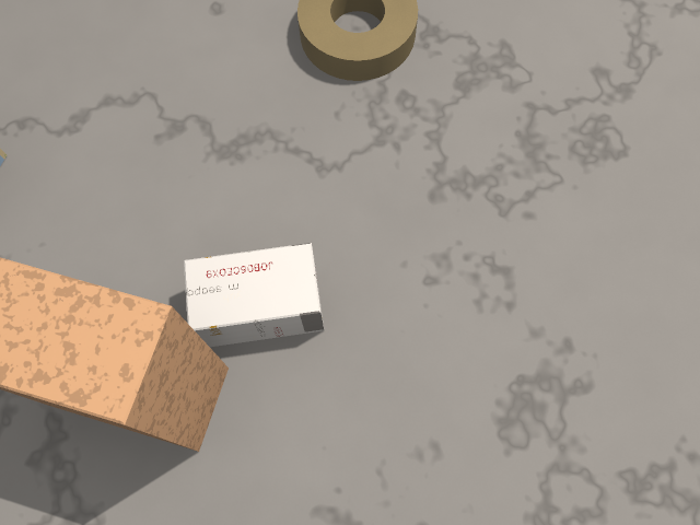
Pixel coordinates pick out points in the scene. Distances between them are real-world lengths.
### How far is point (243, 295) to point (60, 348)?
3.9 in.

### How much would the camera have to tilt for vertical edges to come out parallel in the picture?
70°.

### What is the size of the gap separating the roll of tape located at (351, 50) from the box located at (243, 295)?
4.7 in.

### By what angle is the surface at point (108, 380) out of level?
0°.

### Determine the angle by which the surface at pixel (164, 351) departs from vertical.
0°.

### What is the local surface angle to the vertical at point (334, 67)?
0°.

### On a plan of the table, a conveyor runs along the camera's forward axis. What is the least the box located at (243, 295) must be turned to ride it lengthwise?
84°.

